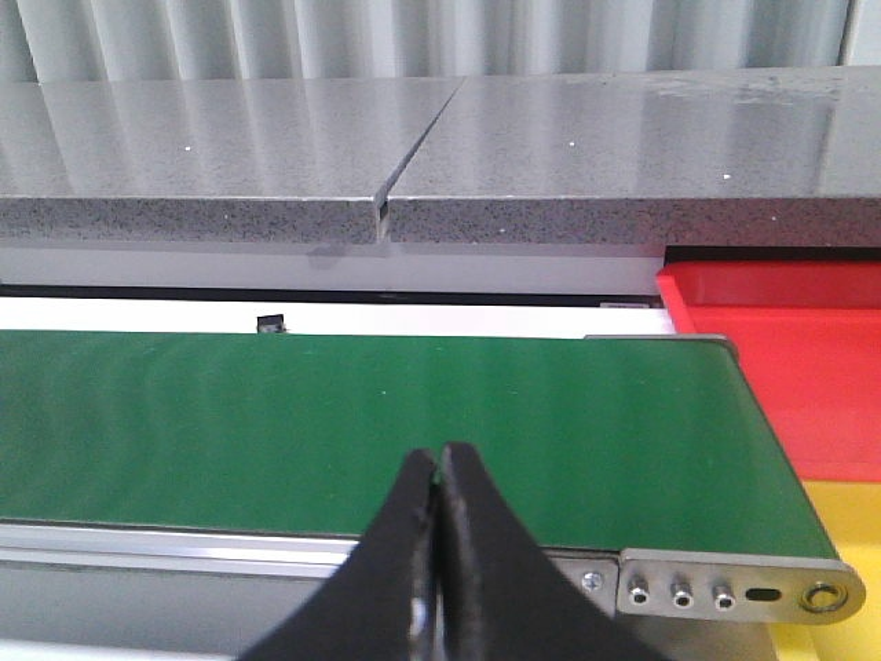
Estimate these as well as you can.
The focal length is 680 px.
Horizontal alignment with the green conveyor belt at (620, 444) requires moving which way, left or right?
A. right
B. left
A. right
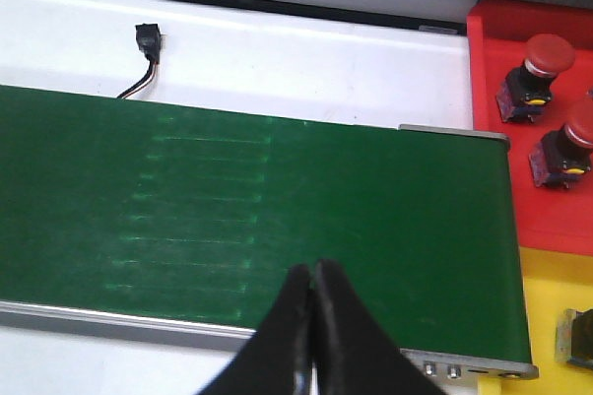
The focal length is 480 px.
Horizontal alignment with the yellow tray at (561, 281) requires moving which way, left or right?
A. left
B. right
B. right
